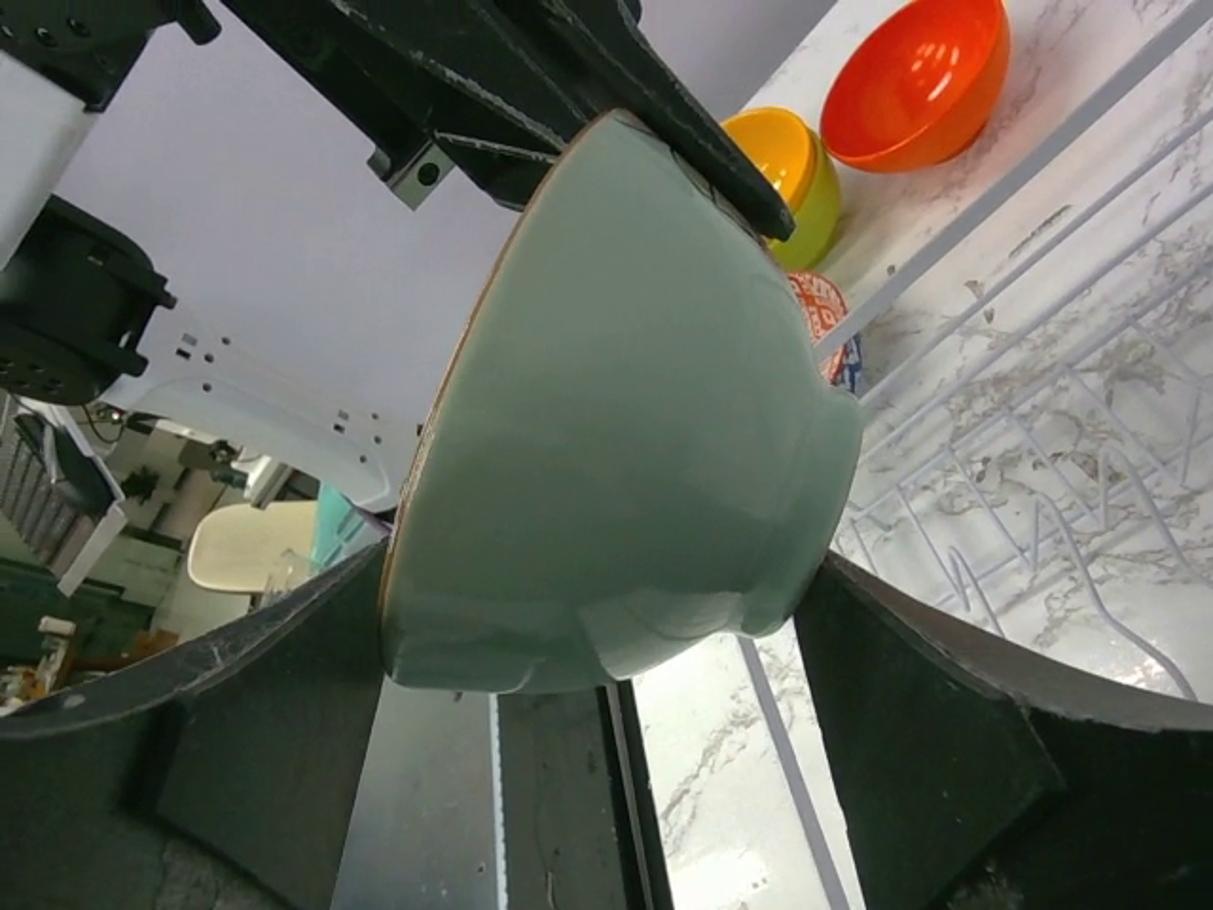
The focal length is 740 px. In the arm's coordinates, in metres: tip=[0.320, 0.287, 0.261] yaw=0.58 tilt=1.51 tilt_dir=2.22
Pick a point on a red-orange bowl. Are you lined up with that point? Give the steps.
Red-orange bowl: at (912, 99)
Spot straight below the gripper: (1064, 756)
Offset right in the picture ~ 0.052 m (measured parallel to the ground, though from here the point appears left of the landing spot)
Offset up in the picture ~ 0.369 m
Picture right, in the arm's axes = (cos(yaw), sin(yaw)) = (cos(0.58), sin(0.58)) = (0.836, 0.548)
Picture up, in the arm's axes = (-sin(yaw), cos(yaw)) = (-0.548, 0.836)
Move = offset right * picture right + offset up * picture up = 0.052 * (0.836, 0.548) + 0.369 * (-0.548, 0.836) = (-0.159, 0.337) m
Target = tip + move = (0.320, 0.287) + (-0.159, 0.337) = (0.161, 0.624) m
Length of the move = sqrt((-0.159)**2 + 0.337**2) = 0.373 m
Lined up (within 0.02 m)? 0.373 >= 0.02, so no
